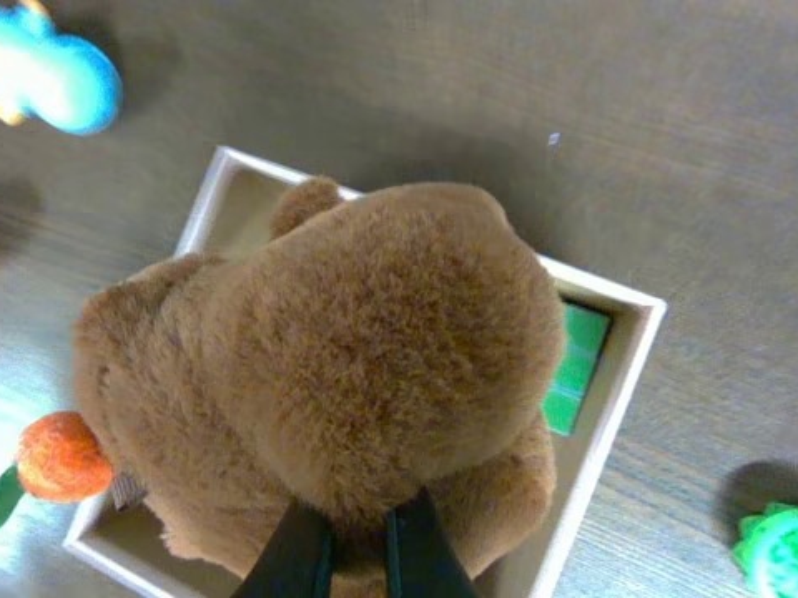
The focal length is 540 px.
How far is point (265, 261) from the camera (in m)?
0.092
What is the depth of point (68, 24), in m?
0.384
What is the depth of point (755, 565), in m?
0.253
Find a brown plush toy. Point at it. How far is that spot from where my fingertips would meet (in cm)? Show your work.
Where the fingertips would meet: pixel (343, 494), depth ≈ 9.5 cm
Brown plush toy: pixel (318, 372), depth ≈ 8.2 cm
Ahead = object depth − fingertip depth = 8.2 − 9.5 = -1.3 cm
Right of the fingertips ≈ -0.4 cm
Down from the fingertips ≈ -2.3 cm
Straight-line distance = √(ahead² + right² + down²) = √((-1.3)² + (-0.4)² + (-2.3)²) = 2.7 cm
